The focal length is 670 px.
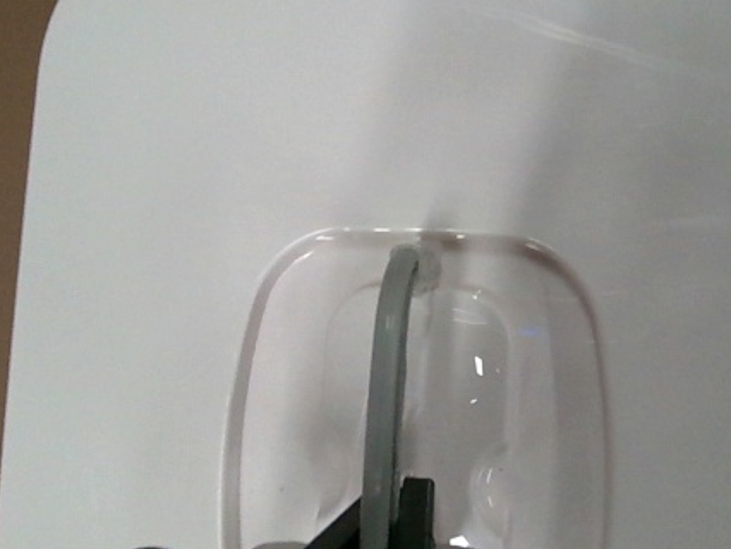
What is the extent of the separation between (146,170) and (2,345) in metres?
0.277

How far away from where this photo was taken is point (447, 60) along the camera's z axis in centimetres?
18.2

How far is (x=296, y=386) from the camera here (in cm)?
19.7

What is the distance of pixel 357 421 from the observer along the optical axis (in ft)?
0.629

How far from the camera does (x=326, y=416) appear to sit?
19.4 centimetres

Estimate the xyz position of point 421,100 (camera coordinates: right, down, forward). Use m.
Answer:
(0.016, -0.049, 0.184)

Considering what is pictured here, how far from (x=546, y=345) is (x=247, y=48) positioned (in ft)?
0.397

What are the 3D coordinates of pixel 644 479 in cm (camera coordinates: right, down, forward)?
(7.1, 5.3, 16.4)

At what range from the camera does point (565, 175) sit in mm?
173

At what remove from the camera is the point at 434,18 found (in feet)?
0.599

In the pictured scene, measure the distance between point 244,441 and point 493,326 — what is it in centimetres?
8.1

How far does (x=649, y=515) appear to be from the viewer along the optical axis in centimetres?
16.3

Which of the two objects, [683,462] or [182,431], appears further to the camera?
[182,431]

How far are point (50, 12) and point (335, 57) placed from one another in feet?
0.858

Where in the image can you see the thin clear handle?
(385,362)

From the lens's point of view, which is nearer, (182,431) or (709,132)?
(709,132)

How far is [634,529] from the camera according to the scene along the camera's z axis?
0.164 metres
